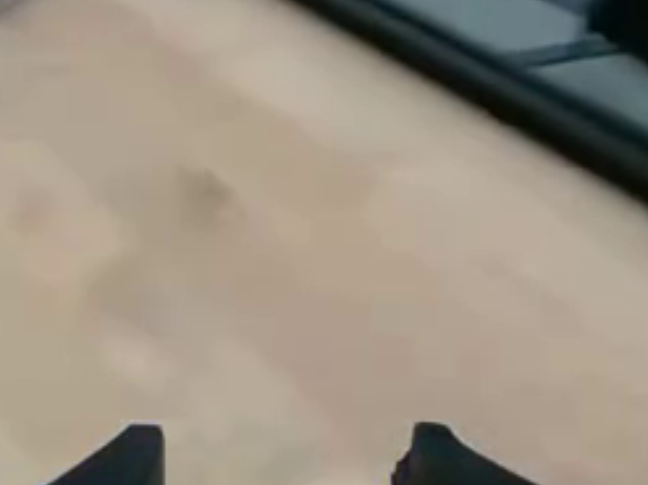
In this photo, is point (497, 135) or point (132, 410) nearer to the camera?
point (132, 410)

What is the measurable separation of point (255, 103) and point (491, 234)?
14.0 centimetres

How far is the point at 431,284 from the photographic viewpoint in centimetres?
34.4

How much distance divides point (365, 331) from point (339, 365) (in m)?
0.018

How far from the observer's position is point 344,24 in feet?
1.493

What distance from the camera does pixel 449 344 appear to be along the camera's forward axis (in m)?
0.325

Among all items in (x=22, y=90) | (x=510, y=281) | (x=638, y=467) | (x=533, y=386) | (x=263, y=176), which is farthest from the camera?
(x=22, y=90)

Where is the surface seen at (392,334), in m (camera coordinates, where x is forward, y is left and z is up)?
(0.330, -0.025, -0.035)

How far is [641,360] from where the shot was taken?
0.315 m

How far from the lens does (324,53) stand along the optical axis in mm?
450

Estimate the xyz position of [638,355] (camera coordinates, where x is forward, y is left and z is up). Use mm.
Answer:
(317, -110, -41)

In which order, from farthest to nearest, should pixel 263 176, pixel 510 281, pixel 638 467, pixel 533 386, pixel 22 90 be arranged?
pixel 22 90 → pixel 263 176 → pixel 510 281 → pixel 533 386 → pixel 638 467

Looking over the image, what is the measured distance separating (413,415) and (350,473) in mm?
32

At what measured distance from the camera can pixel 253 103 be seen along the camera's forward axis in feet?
1.409

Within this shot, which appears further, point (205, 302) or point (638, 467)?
point (205, 302)

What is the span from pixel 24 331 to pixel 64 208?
72 millimetres

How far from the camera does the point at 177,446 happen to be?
0.302m

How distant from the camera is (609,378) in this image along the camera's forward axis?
0.311m

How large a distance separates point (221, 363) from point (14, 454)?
8.6cm

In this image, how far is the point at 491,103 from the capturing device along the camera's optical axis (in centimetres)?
40.2

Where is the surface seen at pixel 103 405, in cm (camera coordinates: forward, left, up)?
(31.6, 8.5, -6.2)

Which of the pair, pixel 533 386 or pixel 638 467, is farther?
pixel 533 386

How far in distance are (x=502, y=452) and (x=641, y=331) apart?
72 mm
